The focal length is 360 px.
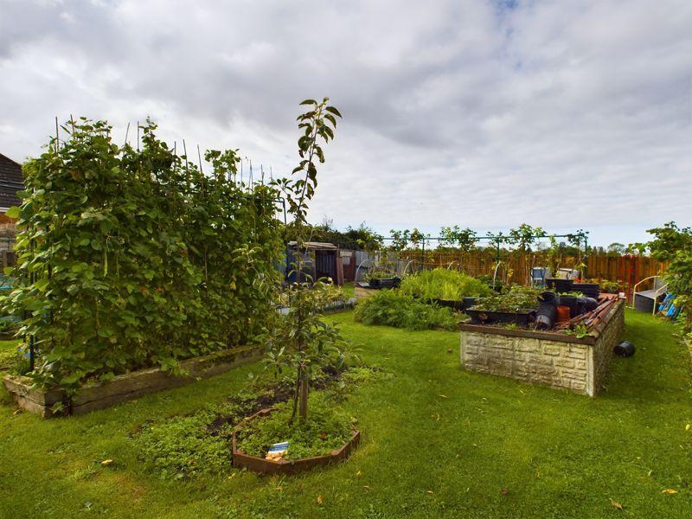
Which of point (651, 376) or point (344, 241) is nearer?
point (651, 376)

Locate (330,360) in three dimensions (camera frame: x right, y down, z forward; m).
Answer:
(-0.11, 0.72, 2.56)

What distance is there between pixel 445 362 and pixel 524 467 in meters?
2.37

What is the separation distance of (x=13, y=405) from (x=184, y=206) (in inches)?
93.6

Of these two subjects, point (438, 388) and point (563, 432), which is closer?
point (563, 432)

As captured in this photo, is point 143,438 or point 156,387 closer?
point 143,438

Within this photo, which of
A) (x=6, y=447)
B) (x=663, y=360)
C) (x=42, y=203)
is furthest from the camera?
(x=663, y=360)

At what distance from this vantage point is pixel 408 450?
2596mm

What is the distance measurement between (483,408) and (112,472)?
3005mm

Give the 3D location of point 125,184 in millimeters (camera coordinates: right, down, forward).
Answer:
(-2081, -707, 3365)

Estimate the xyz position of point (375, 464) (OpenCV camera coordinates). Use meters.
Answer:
(0.20, 1.37, 2.38)

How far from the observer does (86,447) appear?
258cm

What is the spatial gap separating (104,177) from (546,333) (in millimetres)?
4707

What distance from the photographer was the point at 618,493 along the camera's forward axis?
2.13 meters

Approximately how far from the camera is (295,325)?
2.57m

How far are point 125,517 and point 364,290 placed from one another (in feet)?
26.8

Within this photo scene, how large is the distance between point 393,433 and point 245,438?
1.13 metres

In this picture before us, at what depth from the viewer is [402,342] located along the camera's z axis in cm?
590

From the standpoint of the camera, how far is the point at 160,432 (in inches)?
108

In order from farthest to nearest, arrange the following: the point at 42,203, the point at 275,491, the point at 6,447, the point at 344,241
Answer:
the point at 344,241
the point at 42,203
the point at 6,447
the point at 275,491

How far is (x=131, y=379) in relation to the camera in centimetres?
339

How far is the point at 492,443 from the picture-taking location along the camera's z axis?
2723 mm

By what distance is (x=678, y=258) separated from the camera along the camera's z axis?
3.95 meters
